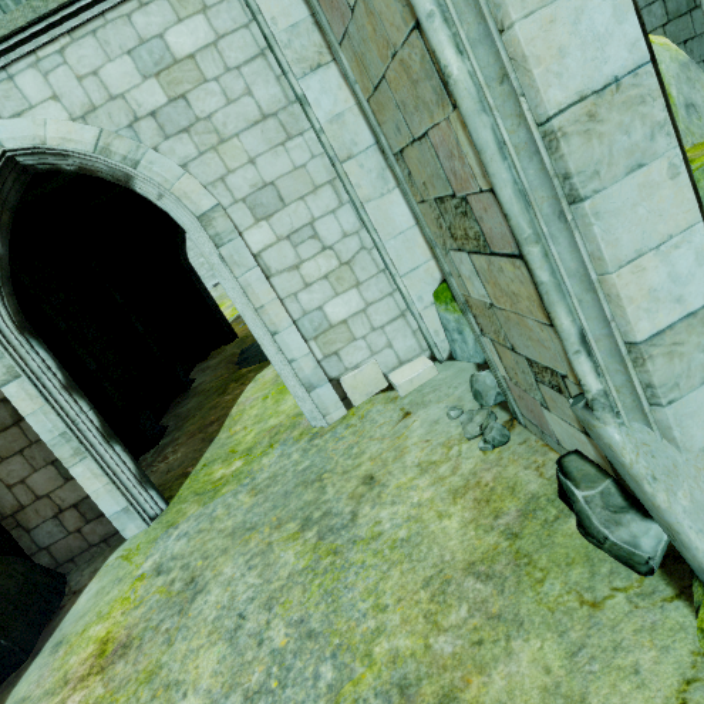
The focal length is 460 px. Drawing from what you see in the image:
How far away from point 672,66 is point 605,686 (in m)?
4.13

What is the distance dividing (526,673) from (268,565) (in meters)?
2.55

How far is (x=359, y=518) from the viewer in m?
4.27

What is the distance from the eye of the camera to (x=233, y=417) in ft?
29.2

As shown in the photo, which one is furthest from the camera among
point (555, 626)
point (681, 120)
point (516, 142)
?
point (681, 120)

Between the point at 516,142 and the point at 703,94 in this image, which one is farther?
the point at 703,94

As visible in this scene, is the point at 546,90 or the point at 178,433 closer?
the point at 546,90

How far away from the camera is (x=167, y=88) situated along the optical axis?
512 centimetres

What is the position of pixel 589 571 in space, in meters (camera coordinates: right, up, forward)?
(1.39, -1.27, 2.75)

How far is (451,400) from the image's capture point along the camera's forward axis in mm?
5230

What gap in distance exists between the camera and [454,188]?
2.65m

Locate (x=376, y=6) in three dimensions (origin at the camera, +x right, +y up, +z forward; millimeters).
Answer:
(128, 1808, 2263)

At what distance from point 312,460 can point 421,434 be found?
5.24 feet

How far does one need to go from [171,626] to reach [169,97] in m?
5.55

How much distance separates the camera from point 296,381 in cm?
624

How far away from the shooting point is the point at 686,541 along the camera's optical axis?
2.18m

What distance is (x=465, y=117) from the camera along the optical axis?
1.87 metres

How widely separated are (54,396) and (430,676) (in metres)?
5.45

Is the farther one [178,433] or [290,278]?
[178,433]

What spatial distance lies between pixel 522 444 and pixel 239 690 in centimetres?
281

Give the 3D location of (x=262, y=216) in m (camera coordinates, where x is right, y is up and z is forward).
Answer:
(-1.13, 1.72, 5.66)

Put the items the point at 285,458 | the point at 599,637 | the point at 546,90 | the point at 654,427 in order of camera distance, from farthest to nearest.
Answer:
the point at 285,458
the point at 599,637
the point at 654,427
the point at 546,90

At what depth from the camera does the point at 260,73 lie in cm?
522
